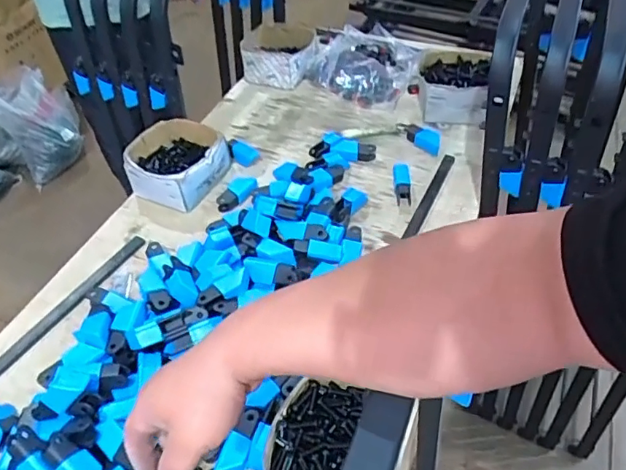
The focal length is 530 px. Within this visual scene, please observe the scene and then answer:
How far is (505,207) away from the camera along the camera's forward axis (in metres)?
0.884

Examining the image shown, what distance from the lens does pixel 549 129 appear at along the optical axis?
2.782 ft

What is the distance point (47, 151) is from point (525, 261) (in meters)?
2.560

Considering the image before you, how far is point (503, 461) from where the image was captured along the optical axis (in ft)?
4.429

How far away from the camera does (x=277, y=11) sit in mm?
1609

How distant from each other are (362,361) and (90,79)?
110.3 cm

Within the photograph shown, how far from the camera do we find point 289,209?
2.854ft

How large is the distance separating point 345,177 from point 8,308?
157.8 cm

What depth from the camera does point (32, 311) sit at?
0.851 m

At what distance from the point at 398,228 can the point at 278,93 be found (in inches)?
22.27

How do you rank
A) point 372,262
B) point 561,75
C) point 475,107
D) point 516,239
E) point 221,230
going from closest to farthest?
point 516,239, point 372,262, point 561,75, point 221,230, point 475,107

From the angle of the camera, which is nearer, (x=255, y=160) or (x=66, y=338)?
(x=66, y=338)

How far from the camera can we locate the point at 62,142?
2514mm

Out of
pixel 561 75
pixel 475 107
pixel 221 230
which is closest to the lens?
pixel 561 75

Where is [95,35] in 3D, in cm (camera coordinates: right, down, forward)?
(-45.8, -42.0, 111.1)

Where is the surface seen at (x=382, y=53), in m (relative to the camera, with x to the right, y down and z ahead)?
(0.180, -0.466, 1.353)

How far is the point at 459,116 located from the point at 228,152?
47.9 centimetres

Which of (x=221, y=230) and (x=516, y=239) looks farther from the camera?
(x=221, y=230)

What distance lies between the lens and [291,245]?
32.69 inches

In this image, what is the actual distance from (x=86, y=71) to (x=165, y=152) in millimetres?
324

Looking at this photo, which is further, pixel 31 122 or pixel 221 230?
pixel 31 122

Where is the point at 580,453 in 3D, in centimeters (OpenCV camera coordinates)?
(68.4, 55.8, 134.5)

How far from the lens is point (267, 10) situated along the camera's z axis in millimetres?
1638
